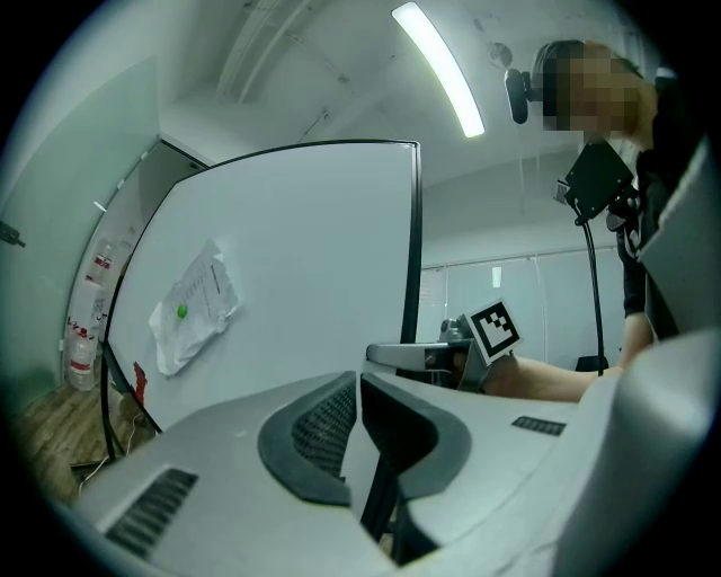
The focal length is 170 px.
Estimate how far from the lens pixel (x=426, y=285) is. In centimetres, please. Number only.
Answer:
231.3
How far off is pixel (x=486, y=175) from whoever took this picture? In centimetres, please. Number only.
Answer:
194.5
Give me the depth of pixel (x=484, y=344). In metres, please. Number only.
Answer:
0.170
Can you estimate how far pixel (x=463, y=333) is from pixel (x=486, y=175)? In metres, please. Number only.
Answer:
3.046
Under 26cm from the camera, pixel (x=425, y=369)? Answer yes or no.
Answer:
yes
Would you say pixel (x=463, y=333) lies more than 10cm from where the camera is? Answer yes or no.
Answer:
yes
